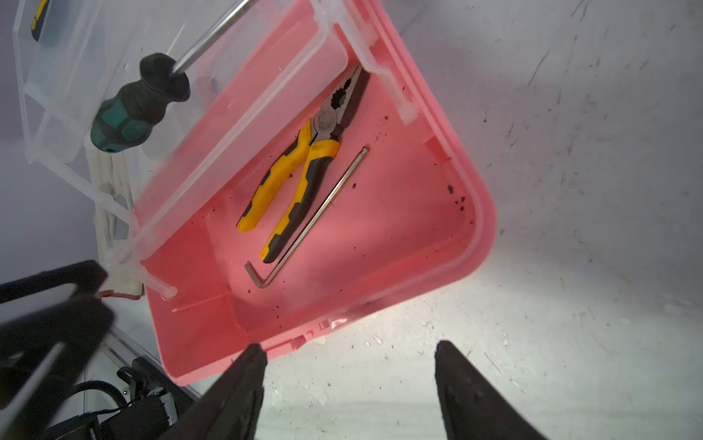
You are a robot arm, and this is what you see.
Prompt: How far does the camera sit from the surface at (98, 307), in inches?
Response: 4.1 inches, roughly.

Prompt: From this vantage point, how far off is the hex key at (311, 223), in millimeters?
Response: It's roughly 217 millimeters from the lens.

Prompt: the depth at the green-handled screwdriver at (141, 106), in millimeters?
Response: Looks like 186 millimeters.

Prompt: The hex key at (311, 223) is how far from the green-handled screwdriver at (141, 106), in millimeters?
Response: My estimate is 153 millimeters.

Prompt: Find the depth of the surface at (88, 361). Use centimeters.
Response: Maybe 10.0 centimeters.

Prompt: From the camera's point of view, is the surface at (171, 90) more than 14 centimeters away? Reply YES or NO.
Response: YES

